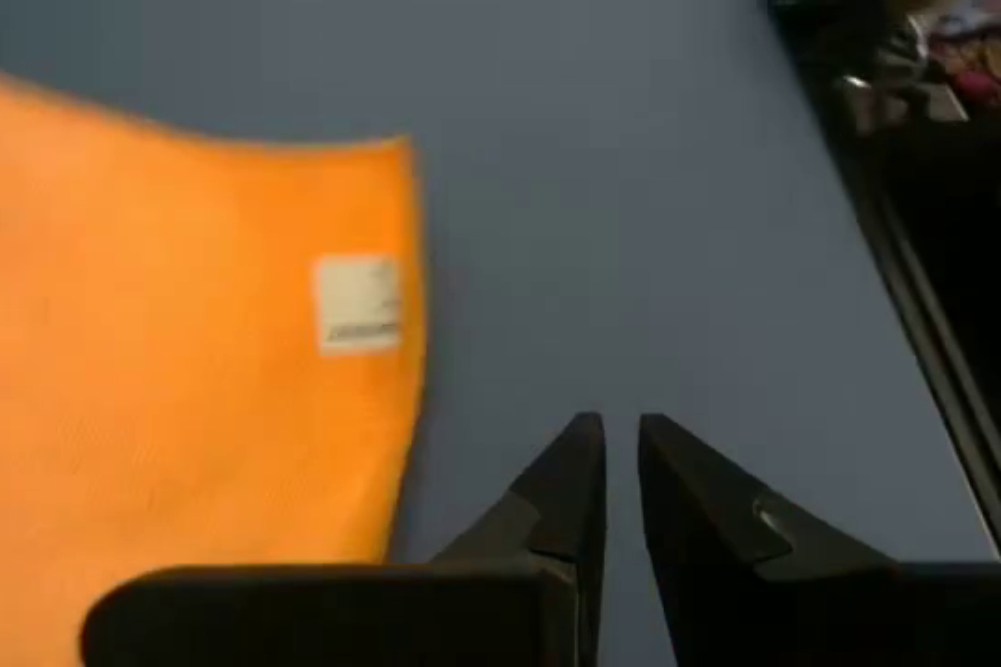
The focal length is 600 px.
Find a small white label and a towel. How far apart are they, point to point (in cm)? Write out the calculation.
Small white label: pixel (360, 304), depth ≈ 16.9 cm
Towel: pixel (171, 352), depth ≈ 15.5 cm
Gap in the image plane ≈ 4.7 cm
Depth gap = 16.9 − 15.5 = 1.4 cm
Distance = √(gap in the image plane² + depth gap²) = √(4.7² + 1.4²) = 4.9 cm
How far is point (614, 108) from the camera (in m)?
0.242
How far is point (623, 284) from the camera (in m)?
0.208
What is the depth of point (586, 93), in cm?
24.2
